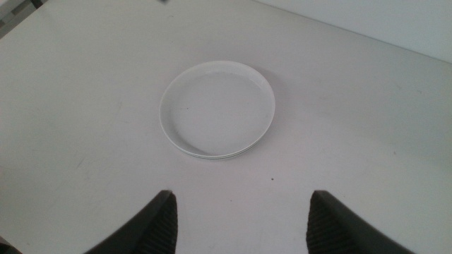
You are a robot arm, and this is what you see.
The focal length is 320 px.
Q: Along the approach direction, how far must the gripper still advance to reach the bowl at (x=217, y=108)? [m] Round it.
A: Roughly 0.41 m
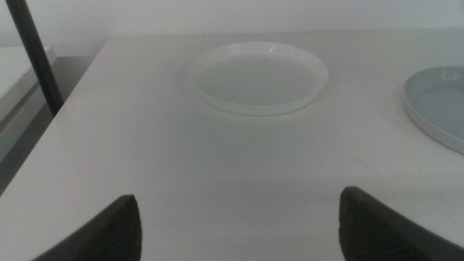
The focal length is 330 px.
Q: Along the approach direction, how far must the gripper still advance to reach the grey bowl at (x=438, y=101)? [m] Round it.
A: Roughly 0.29 m
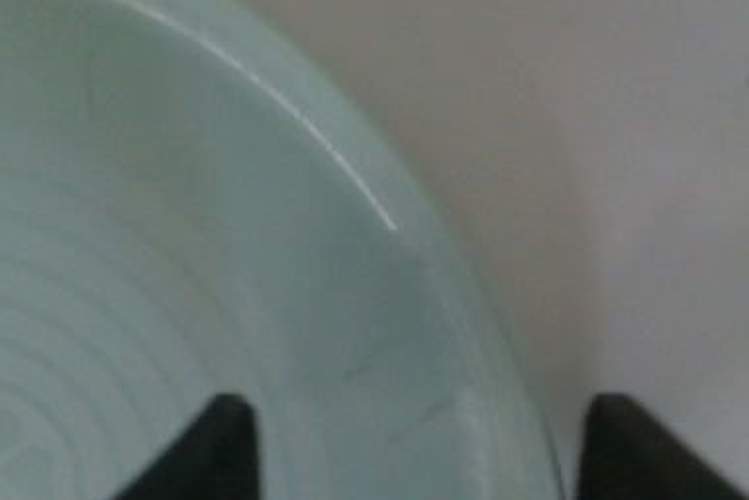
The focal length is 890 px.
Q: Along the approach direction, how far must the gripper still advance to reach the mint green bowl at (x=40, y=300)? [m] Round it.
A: Roughly 0.04 m
